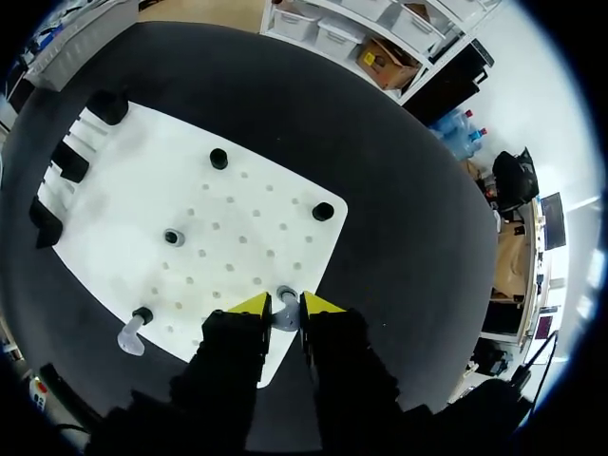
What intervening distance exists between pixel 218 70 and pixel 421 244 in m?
0.27

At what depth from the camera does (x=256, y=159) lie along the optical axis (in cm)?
13.7

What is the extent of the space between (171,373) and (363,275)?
0.562 ft

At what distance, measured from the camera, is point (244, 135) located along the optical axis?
14.4 cm

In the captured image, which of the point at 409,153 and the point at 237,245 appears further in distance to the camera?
the point at 409,153

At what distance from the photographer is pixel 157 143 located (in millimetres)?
120

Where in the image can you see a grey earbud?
(286, 314)

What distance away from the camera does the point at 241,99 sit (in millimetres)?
149

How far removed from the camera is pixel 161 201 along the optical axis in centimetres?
11.6

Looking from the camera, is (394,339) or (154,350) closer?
(154,350)

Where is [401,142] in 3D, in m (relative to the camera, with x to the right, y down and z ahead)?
(0.119, -0.086, 0.184)

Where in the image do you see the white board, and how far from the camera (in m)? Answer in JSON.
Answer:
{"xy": [248, 181], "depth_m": 0.133}

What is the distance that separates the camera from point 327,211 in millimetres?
130

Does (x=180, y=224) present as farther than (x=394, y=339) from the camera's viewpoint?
No

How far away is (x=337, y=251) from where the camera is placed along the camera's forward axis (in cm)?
14.4

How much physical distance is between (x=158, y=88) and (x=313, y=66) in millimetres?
169

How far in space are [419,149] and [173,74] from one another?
28.6 centimetres

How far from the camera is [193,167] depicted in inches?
4.93

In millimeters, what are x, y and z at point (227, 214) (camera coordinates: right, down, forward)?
(-42, -5, 126)
